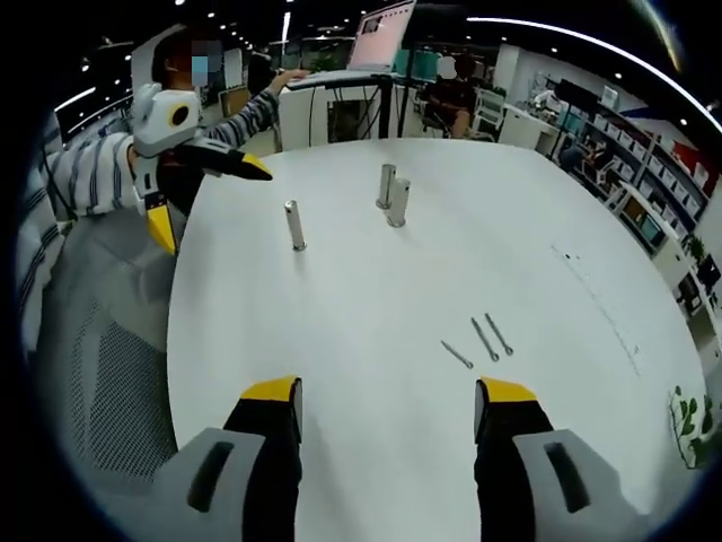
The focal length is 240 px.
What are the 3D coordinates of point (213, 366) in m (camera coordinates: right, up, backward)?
(-0.155, -0.086, -0.178)

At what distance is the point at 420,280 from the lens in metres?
0.262

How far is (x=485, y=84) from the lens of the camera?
8.490ft

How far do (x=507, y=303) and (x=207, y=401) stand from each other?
1.093 feet

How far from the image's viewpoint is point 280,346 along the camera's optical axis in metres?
0.201

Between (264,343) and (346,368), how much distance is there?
81mm

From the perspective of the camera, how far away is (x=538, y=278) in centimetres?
28.1

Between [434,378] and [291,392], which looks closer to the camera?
[291,392]

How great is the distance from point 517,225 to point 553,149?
3501mm

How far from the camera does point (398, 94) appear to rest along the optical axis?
1.540 meters

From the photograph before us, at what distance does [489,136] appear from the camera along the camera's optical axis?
276.1 centimetres

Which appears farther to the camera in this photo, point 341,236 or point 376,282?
point 341,236

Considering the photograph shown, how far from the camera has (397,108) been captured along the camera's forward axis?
1650mm

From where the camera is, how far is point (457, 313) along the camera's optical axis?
0.239 m

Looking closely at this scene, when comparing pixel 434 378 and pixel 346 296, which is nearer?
pixel 434 378

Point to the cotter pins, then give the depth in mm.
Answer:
(483,338), 221 mm

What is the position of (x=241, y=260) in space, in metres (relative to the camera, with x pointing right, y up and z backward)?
(-0.164, 0.020, -0.261)

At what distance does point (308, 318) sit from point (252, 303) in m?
0.066
